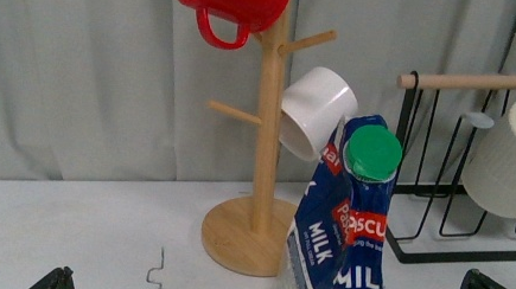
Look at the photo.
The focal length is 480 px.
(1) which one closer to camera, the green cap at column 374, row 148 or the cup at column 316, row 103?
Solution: green cap
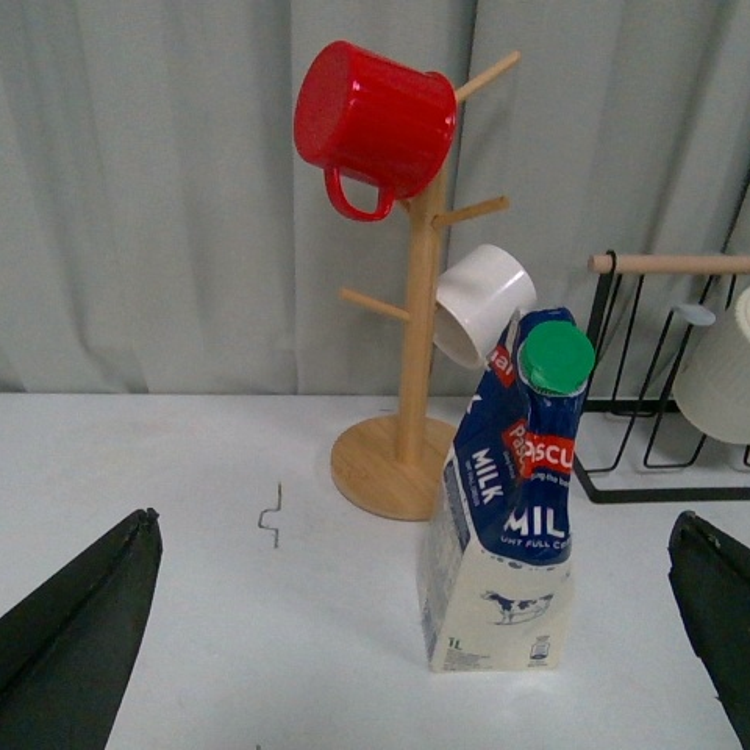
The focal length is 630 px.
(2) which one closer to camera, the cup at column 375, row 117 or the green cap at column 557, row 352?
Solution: green cap
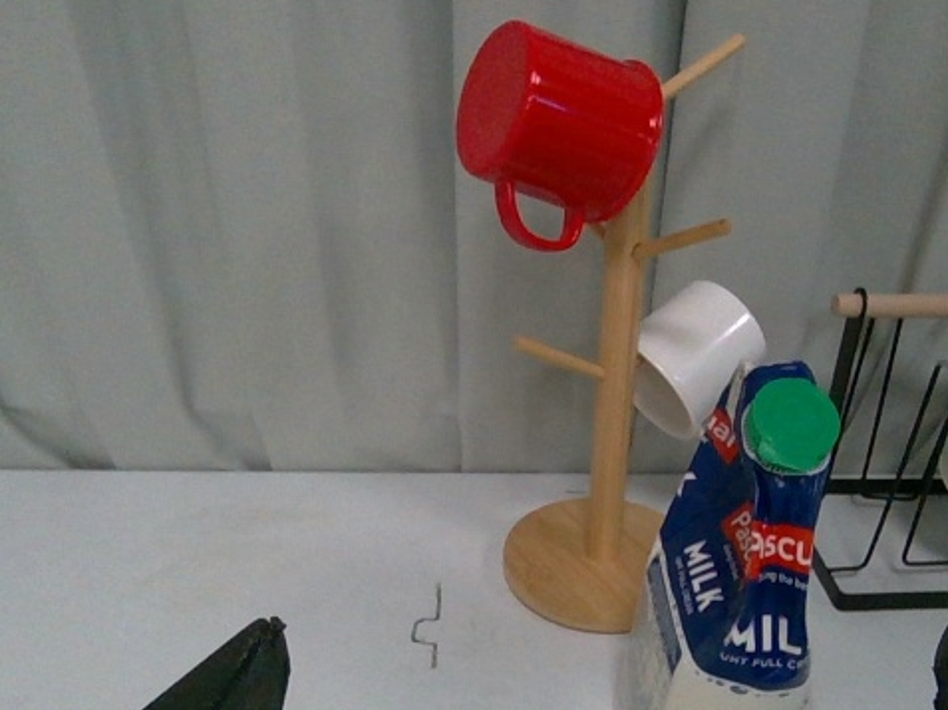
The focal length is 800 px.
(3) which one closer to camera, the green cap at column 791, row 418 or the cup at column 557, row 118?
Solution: green cap
